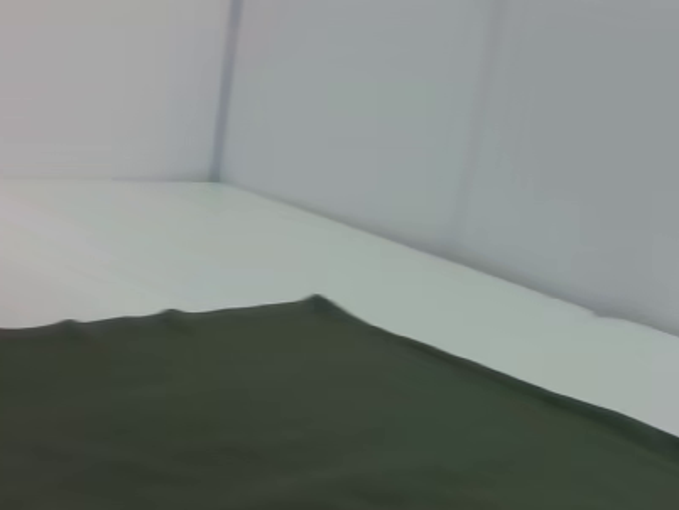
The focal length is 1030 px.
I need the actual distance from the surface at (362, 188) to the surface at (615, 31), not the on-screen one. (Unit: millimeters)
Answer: Around 355 mm.
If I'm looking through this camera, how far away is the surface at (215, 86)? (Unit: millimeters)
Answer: Maybe 1346 mm.
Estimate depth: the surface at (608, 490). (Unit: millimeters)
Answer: 577 mm, roughly.
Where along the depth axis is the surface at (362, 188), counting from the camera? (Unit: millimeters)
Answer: About 1241 mm.
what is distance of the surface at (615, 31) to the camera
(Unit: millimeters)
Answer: The camera is 1020 mm from the surface at (615, 31).
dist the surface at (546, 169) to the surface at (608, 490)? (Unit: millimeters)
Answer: Just about 552 mm.
